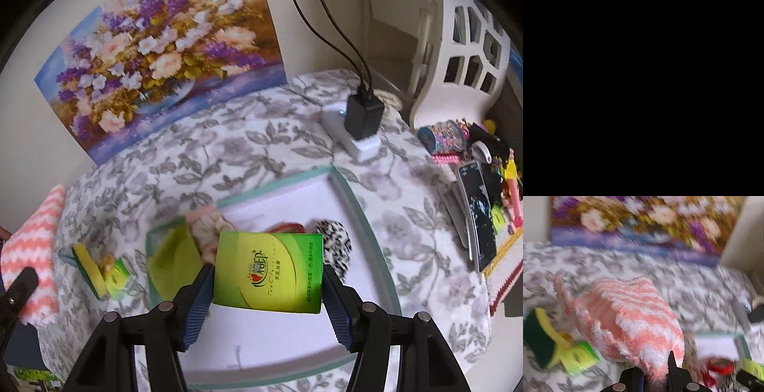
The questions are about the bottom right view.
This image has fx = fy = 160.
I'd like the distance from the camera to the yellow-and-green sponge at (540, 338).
About 9.1 inches
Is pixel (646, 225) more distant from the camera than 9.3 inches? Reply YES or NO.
YES
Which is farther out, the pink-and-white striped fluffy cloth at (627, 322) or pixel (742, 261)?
Pixel (742, 261)
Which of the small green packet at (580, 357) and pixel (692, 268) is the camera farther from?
Pixel (692, 268)
